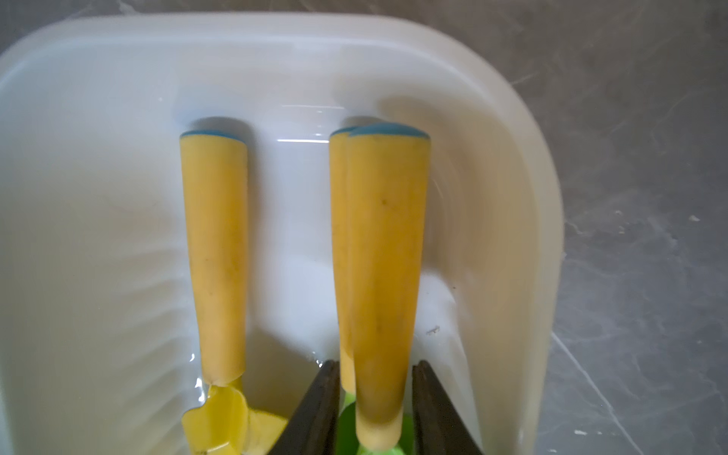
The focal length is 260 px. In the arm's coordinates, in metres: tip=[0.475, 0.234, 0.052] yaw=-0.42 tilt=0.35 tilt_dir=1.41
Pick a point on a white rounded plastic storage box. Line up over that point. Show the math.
White rounded plastic storage box: at (107, 86)
Spot straight below the gripper: (373, 374)
Error right in the image ≈ -0.078 m
Error up in the image ≈ 0.090 m
Image right, in the arm's axes = (cos(yaw), sin(yaw)) = (cos(-0.42), sin(-0.42)) = (0.913, -0.408)
Image up, in the arm's axes = (-sin(yaw), cos(yaw)) = (0.408, 0.913)
Move = error right × image right + error up × image up = -0.078 × (0.913, -0.408) + 0.090 × (0.408, 0.913) = (-0.034, 0.114) m
Goal = tip + move = (0.475, 0.234) + (-0.034, 0.114) = (0.441, 0.348) m
Length of the move = √((-0.034)² + 0.114²) = 0.119 m
Already lined up (within 0.02 m)? 0.119 ≥ 0.02, so no
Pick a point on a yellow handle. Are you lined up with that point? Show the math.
Yellow handle: at (213, 154)
Spot straight below the gripper: (373, 374)
Error right in the image ≈ -0.068 m
Error up in the image ≈ 0.077 m
Image right, in the arm's axes = (cos(yaw), sin(yaw)) = (cos(-0.42), sin(-0.42)) = (0.913, -0.408)
Image up, in the arm's axes = (-sin(yaw), cos(yaw)) = (0.408, 0.913)
Move = error right × image right + error up × image up = -0.068 × (0.913, -0.408) + 0.077 × (0.408, 0.913) = (-0.031, 0.098) m
Goal = tip + move = (0.475, 0.234) + (-0.031, 0.098) = (0.444, 0.332) m
Length of the move = √((-0.031)² + 0.098²) = 0.103 m
Lined up (within 0.02 m)? 0.103 ≥ 0.02, so no
